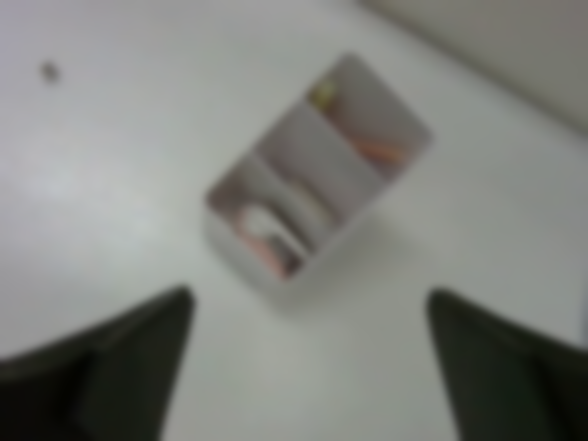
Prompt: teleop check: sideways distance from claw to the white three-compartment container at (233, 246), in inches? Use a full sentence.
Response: The left/right displacement of the white three-compartment container at (233, 246) relative to the tool tip is 2.4in to the left.

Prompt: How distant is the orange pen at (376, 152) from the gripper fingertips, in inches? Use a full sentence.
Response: The gap between the jaw tips and the orange pen at (376, 152) is about 8.1in.

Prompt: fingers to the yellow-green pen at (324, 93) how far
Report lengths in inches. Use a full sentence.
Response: The gap from the gripper tips to the yellow-green pen at (324, 93) is around 7.6in.

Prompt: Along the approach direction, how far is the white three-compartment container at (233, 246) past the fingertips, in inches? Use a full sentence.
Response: The forward offset of the white three-compartment container at (233, 246) from the gripper's fingertips along the tool axis is 4.9in.

